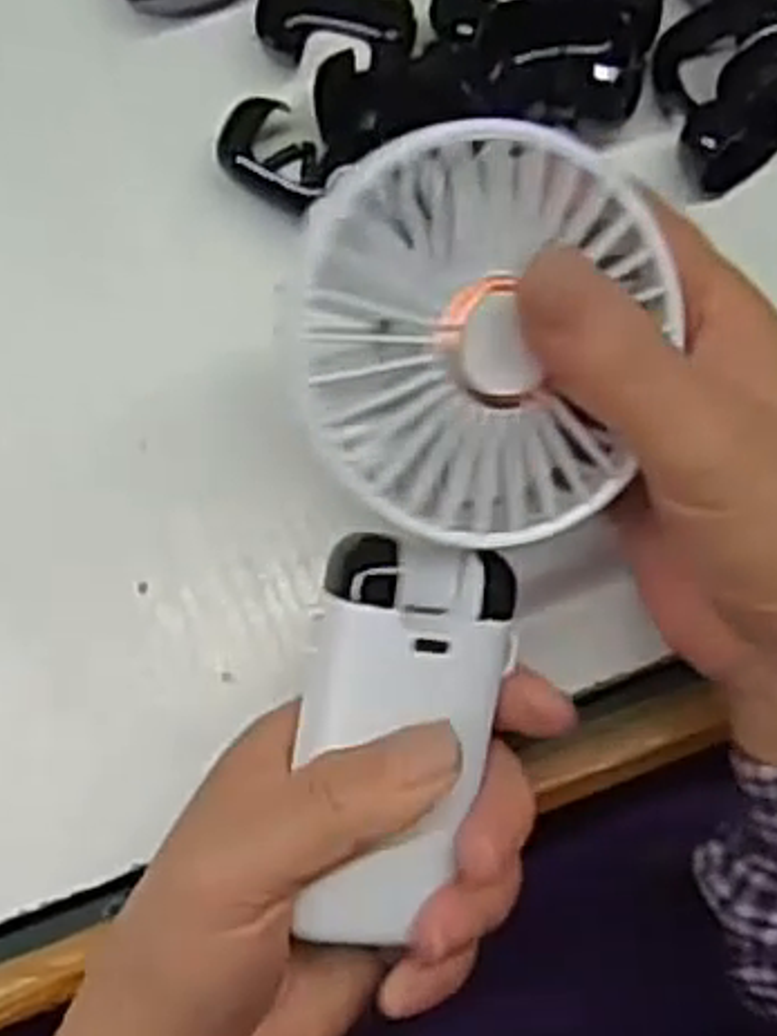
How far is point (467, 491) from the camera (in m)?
0.281
